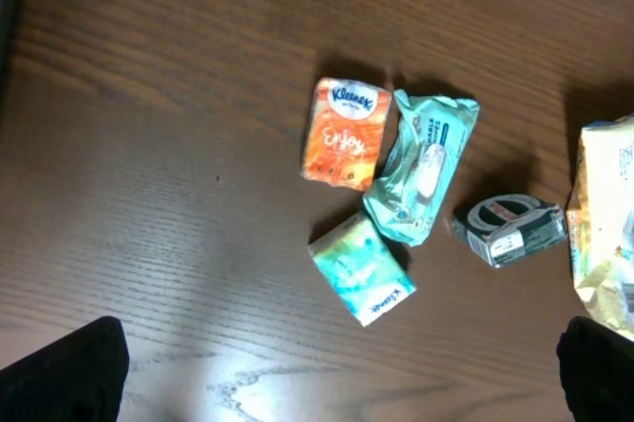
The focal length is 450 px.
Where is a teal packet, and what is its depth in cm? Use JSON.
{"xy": [405, 197], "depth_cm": 32.8}
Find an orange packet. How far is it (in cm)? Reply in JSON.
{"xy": [352, 103], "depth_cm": 31.3}
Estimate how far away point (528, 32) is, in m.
0.360
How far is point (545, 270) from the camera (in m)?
0.404
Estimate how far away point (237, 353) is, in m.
0.363
